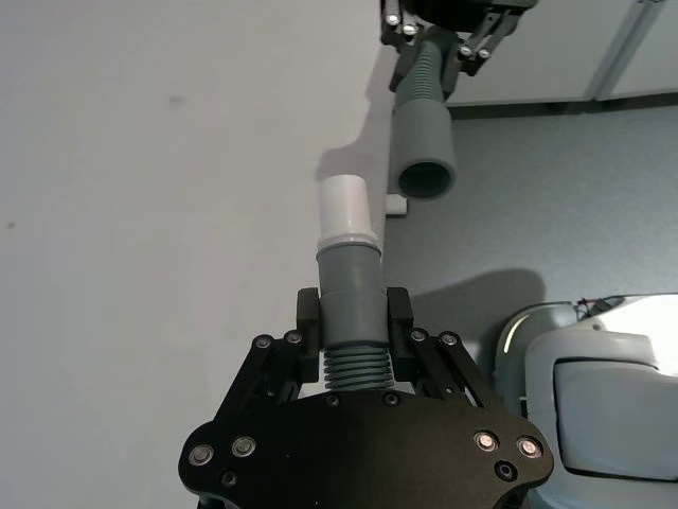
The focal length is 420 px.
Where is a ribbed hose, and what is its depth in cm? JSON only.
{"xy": [354, 368], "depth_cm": 15.5}
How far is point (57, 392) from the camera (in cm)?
27.2
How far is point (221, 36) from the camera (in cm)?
36.4
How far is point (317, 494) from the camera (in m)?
0.096
